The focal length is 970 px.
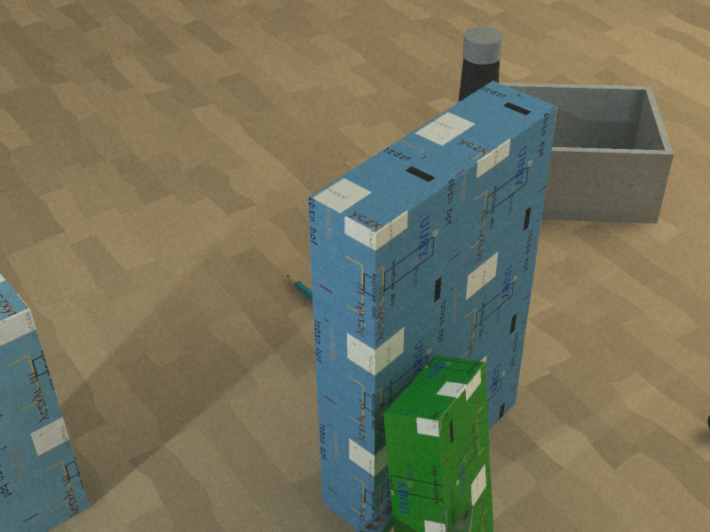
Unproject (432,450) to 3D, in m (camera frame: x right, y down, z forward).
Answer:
(0.048, 0.115, 0.604)

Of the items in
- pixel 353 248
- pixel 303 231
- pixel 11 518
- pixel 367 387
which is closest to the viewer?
pixel 353 248

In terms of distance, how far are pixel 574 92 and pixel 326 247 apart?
60.9cm

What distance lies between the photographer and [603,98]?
1.11 meters

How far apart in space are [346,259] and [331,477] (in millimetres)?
229

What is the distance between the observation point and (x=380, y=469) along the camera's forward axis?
0.70m

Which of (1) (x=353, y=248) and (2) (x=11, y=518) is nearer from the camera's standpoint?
(1) (x=353, y=248)

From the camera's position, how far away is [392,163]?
2.006ft

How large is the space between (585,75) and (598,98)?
20.8 cm

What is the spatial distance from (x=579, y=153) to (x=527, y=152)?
369 mm

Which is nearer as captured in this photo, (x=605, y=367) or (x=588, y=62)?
(x=605, y=367)

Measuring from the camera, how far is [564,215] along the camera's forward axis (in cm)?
105.8

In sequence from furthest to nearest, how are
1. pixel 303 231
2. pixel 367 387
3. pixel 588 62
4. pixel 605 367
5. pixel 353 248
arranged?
pixel 588 62, pixel 303 231, pixel 605 367, pixel 367 387, pixel 353 248

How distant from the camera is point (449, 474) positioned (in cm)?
62.0

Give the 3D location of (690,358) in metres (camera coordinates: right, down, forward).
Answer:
(0.310, 0.086, 0.899)

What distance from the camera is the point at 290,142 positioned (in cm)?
118.9

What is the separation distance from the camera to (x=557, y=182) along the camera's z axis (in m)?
1.03

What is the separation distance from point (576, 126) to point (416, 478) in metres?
0.64

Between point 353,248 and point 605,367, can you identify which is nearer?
point 353,248

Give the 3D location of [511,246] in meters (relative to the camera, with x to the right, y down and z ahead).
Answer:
(0.114, -0.014, 0.706)

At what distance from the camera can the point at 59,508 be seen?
755 millimetres

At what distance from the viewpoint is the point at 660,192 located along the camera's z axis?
1031mm

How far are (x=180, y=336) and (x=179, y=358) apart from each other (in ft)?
0.10
